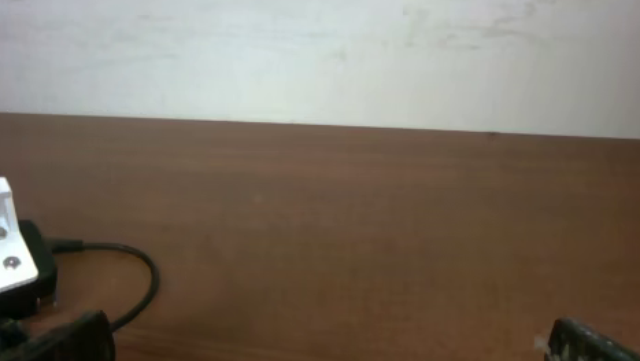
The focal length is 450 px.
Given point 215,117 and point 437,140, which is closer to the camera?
point 437,140

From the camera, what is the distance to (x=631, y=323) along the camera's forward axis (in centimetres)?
31.1

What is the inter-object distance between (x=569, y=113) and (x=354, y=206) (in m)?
0.335

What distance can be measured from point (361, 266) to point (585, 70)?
1.314ft

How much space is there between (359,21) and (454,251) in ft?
1.057

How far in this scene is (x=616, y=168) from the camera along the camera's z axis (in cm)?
50.6

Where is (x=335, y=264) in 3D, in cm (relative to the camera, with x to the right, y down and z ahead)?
(1.3, 7.1, 37.8)

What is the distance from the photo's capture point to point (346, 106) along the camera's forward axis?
24.38 inches

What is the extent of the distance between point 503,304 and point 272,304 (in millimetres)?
175

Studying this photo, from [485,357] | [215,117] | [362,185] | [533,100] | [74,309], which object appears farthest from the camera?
[215,117]

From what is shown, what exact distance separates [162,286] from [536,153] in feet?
1.490

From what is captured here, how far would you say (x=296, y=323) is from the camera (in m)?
0.324

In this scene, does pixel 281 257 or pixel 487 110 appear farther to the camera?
pixel 487 110

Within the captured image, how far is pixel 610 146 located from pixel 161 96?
0.621 m

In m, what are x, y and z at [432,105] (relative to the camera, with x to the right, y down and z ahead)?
(0.153, -0.102, 0.597)

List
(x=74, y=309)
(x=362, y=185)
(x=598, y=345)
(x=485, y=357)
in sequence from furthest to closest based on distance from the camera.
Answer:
1. (x=362, y=185)
2. (x=74, y=309)
3. (x=485, y=357)
4. (x=598, y=345)

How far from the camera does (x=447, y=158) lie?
0.538 m

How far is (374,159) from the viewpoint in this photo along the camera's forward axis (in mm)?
543

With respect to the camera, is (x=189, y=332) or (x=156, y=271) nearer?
(x=189, y=332)

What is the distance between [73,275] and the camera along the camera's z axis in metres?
0.377

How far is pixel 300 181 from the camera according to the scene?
501mm

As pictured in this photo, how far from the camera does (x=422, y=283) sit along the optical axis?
1.164 ft

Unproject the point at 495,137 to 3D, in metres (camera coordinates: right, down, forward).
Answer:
(0.235, -0.057, 0.585)
